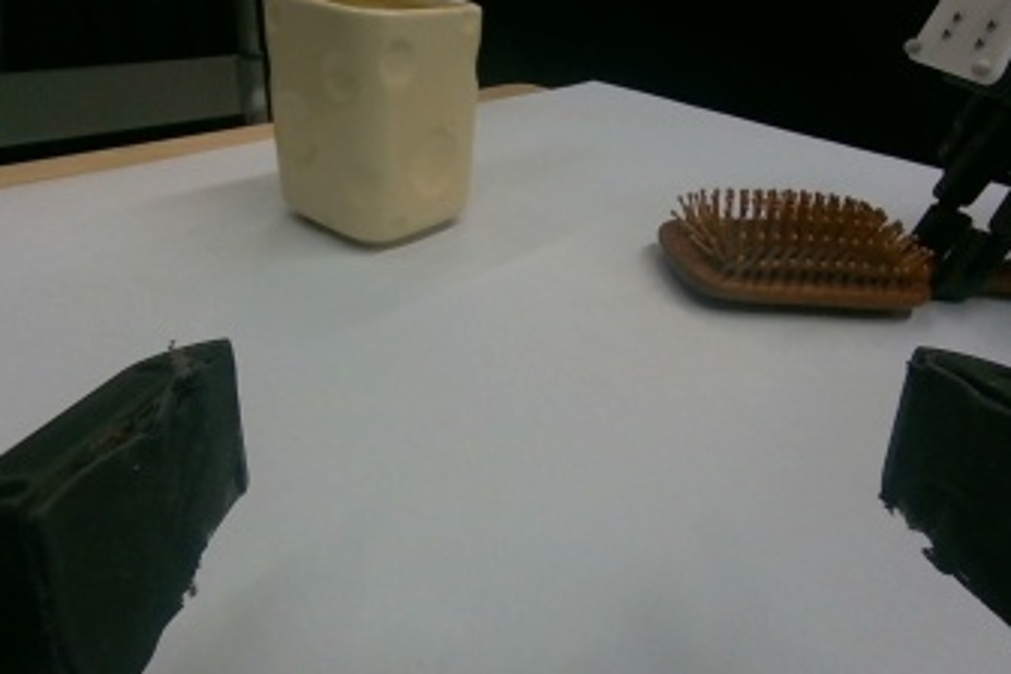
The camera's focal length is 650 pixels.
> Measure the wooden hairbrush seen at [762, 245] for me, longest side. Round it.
13 centimetres
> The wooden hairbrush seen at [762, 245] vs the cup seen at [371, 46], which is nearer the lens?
the cup
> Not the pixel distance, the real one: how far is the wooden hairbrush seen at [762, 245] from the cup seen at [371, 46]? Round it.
20 centimetres
